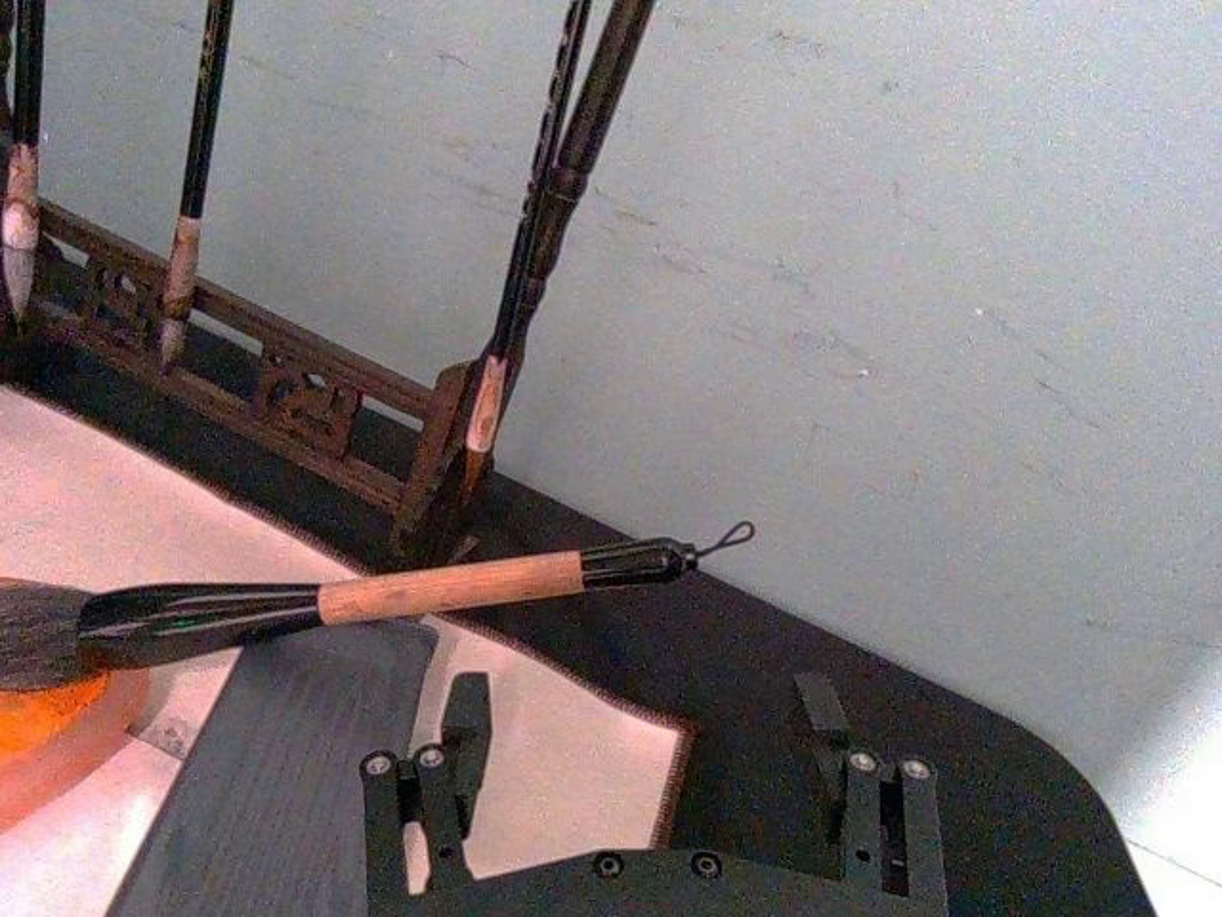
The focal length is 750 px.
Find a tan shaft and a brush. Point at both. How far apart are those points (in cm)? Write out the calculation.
Tan shaft: pixel (413, 593), depth ≈ 22.8 cm
Brush: pixel (62, 635), depth ≈ 21.4 cm
Difference across the image ≈ 9.8 cm
Depth difference = 22.8 - 21.4 = 1.4 cm
Distance = √(difference across the image² + depth difference²) = √(9.8² + 1.4²) = 9.9 cm
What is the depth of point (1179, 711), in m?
0.430
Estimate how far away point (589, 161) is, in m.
0.257
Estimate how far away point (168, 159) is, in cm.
48.0
